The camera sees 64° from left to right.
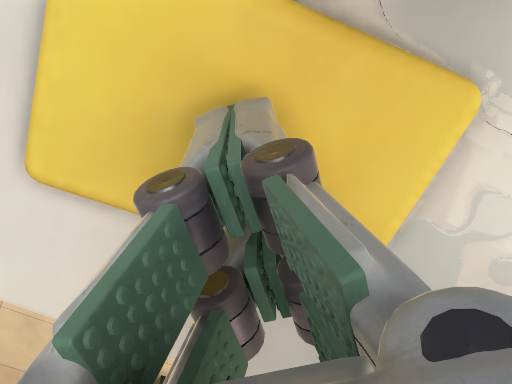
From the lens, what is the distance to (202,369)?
0.276ft

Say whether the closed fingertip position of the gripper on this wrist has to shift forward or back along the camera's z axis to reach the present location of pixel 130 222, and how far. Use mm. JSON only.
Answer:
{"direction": "forward", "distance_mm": 34}

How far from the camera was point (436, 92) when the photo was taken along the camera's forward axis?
0.130m

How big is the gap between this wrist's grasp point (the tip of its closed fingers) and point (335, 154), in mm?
33

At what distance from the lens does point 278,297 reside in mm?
110

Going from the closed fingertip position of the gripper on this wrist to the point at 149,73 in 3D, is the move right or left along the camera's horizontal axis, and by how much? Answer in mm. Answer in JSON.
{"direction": "left", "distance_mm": 32}

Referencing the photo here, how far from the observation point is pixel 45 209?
6.33 inches

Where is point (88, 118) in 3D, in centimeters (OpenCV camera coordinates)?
(-5.5, -2.4, 13.4)

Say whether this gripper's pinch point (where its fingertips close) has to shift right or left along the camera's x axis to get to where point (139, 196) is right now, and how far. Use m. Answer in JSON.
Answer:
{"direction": "left", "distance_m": 0.024}

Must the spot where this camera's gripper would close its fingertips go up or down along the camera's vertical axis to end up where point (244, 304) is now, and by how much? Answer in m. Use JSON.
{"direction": "down", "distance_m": 0.027}

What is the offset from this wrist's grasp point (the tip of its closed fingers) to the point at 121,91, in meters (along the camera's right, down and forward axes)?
(-0.042, -0.032, 0.001)

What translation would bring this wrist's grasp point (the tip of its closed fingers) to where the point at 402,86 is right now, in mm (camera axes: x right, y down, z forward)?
(47, -34, 0)

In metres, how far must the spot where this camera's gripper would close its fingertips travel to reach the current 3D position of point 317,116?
0.033

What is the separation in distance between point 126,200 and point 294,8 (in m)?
0.086

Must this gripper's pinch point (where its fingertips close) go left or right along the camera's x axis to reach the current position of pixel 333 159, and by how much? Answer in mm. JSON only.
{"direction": "right", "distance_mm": 27}

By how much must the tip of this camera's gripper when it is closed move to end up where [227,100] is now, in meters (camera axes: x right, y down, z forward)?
(-0.009, -0.030, 0.002)

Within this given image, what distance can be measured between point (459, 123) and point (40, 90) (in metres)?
0.136

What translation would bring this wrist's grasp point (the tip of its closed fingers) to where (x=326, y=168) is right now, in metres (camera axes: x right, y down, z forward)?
(0.025, -0.009, 0.014)

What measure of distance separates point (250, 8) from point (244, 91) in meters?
0.024

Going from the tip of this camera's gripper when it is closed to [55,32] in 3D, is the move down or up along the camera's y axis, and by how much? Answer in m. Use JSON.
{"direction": "up", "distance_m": 0.048}
